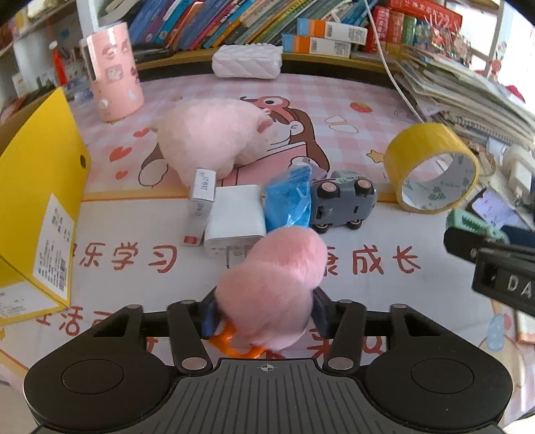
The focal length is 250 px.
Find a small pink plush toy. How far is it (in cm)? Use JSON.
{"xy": [278, 284], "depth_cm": 10.8}
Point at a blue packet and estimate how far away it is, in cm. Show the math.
Pixel: (290, 200)
Edge pixels: (264, 198), (311, 199)
Size in the image = √((311 − 264)² + (199 − 198)²) = 47 px
Physical size ≈ 3.3 cm
Distance = focal length × physical size / size in the image = 250 × 3.3 / 47 = 17.6 cm
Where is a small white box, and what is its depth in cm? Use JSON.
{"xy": [201, 200], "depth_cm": 14.8}
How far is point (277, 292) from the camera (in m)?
0.11
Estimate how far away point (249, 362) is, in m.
0.06
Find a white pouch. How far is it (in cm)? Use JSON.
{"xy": [247, 62], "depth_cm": 35.6}
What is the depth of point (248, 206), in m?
0.18
